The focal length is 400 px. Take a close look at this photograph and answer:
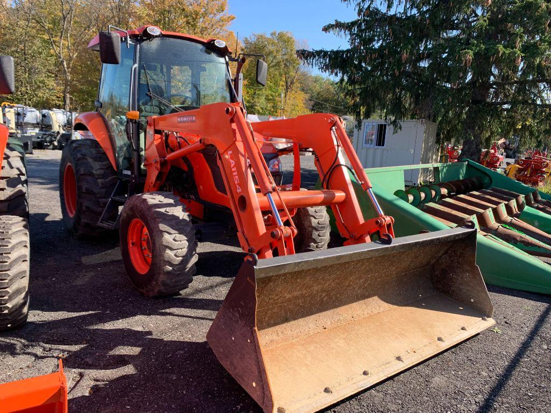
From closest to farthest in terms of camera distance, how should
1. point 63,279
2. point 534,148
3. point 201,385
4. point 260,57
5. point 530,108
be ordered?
point 201,385, point 63,279, point 260,57, point 530,108, point 534,148

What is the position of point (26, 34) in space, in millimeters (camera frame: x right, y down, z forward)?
(-16153, -11159, 25859)

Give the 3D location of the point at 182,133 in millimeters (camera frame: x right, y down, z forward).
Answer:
(-973, -764, 4176)

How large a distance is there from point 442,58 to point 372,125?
14.8ft

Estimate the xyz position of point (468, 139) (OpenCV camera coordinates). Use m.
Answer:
(5.23, -1.81, 10.77)

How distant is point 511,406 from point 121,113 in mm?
4736

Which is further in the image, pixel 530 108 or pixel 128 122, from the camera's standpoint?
pixel 530 108

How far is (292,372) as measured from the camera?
2420 mm

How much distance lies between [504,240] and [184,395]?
4719mm

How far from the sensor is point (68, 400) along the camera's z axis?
2.34 m

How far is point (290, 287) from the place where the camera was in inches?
107

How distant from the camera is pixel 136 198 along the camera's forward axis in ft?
12.6

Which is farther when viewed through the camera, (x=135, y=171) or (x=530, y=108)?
(x=530, y=108)

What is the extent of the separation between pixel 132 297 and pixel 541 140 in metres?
11.0

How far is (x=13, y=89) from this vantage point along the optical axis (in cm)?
305

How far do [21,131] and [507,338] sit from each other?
72.0 feet

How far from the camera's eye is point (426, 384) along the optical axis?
274 centimetres

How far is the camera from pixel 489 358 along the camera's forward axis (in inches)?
122

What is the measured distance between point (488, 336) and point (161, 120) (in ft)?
12.4

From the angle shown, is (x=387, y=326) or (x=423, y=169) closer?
(x=387, y=326)

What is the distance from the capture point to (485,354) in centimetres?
316

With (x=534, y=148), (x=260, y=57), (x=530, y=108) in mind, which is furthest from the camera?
(x=534, y=148)

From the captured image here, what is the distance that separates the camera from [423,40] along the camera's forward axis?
1023 centimetres
